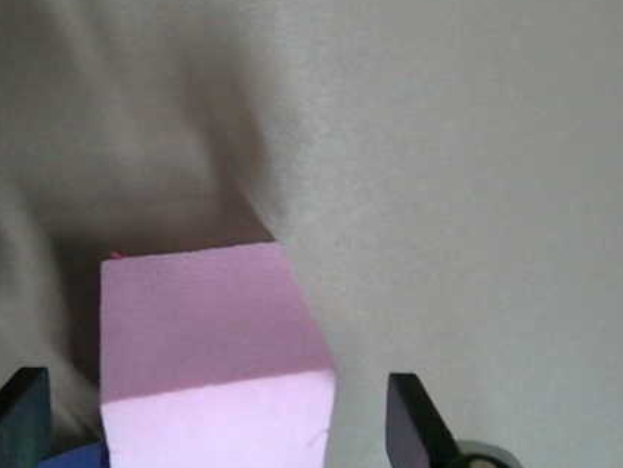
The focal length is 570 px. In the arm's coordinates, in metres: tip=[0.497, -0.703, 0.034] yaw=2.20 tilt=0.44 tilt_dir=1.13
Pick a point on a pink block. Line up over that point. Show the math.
Pink block: at (216, 363)
Where the gripper would land: (219, 401)
Offset right in the picture ≈ -0.002 m
Offset up in the picture ≈ 0.029 m
Picture right, in the arm's axes = (cos(yaw), sin(yaw)) = (cos(2.20), sin(2.20)) = (-0.589, 0.808)
Picture up, in the arm's axes = (-sin(yaw), cos(yaw)) = (-0.808, -0.589)
Move = offset right · picture right + offset up · picture up = -0.002 · (-0.589, 0.808) + 0.029 · (-0.808, -0.589) = (-0.022, -0.019) m
Goal = tip + move = (0.497, -0.703) + (-0.022, -0.019) = (0.475, -0.722) m
Distance to move = √((-0.022)² + (-0.019)²) = 0.029 m
Lined up before moving (within 0.02 m)? 0.029 ≥ 0.02, so no
